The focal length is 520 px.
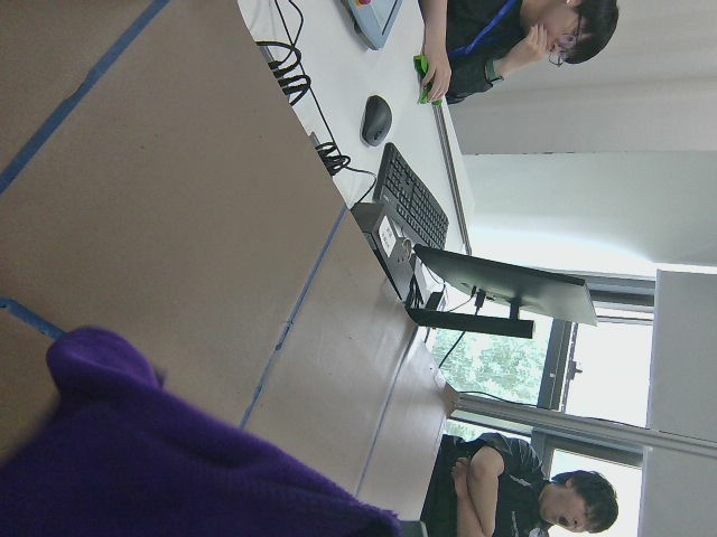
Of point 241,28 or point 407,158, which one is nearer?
point 241,28

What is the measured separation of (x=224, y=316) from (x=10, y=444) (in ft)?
0.831

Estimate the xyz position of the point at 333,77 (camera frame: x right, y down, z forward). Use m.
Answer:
(-0.047, -0.355, 0.953)

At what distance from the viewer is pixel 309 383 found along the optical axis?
802 millimetres

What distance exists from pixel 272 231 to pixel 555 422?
98.9 cm

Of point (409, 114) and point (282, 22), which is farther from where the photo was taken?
point (409, 114)

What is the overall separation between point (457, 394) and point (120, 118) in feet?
3.996

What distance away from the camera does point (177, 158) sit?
0.540 metres

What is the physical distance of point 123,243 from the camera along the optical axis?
1.619ft

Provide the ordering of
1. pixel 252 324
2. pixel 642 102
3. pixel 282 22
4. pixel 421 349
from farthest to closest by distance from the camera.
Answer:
pixel 642 102 > pixel 421 349 > pixel 282 22 > pixel 252 324

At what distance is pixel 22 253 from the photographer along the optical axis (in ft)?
1.357

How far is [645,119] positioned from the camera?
225.4 centimetres

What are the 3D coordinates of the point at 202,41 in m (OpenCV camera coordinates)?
(-0.167, -0.245, 0.553)

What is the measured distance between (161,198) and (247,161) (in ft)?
0.446

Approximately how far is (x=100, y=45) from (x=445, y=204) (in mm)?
1233

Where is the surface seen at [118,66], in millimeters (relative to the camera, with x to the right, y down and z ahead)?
(-219, -186, 472)

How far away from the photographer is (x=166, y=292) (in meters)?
0.544

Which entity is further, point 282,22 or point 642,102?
point 642,102

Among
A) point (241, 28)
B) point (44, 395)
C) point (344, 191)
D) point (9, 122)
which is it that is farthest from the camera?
point (344, 191)

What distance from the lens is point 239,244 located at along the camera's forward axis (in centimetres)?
63.4

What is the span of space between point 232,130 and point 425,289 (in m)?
0.913

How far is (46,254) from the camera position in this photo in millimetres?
431

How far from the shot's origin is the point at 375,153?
1136mm
